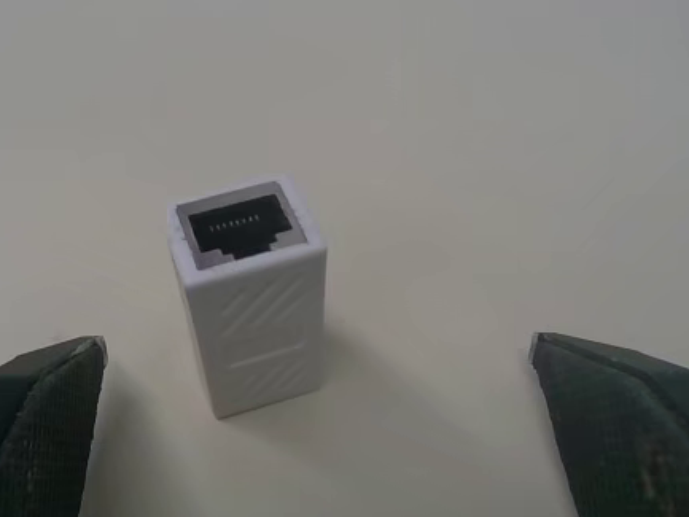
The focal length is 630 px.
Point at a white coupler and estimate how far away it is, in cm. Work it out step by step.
Pixel: (249, 293)
Edge pixels: (186, 314), (325, 278)
Span in pixels = sqrt((325 - 186)^2 + (314 - 278)^2) = 144 px
Physical span ≈ 2.0 cm
Distance = focal length * physical span / span in pixels = 630 * 2.0 / 144 = 8.8 cm
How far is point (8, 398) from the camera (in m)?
0.07
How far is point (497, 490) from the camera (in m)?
0.10
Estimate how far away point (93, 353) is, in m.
0.10
